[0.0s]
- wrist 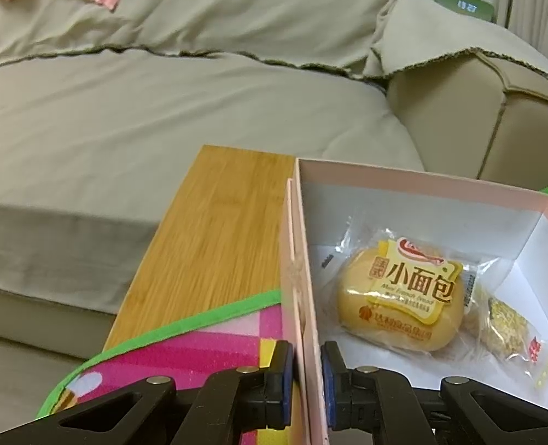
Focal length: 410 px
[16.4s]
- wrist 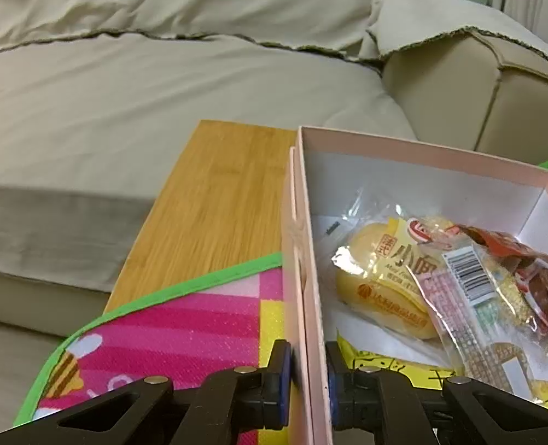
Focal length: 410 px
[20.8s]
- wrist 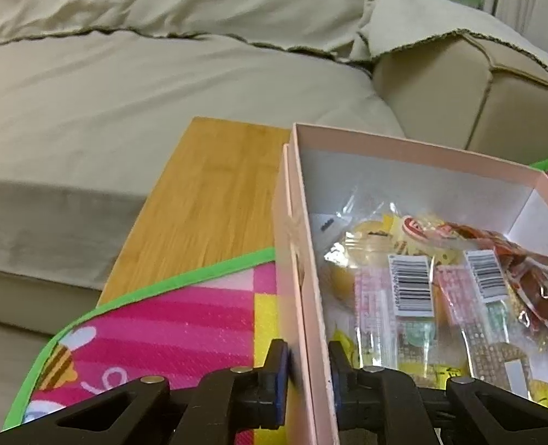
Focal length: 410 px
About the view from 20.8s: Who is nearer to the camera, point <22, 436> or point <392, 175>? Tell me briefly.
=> Should be point <22, 436>.
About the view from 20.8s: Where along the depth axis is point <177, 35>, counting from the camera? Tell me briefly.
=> It's 0.890 m away.
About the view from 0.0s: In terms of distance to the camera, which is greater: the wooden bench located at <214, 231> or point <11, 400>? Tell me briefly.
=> Point <11, 400> is more distant.
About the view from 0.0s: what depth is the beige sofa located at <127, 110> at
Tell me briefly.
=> It's about 0.602 m away.
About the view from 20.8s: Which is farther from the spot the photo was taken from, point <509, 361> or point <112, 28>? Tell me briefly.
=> Point <112, 28> is further away.
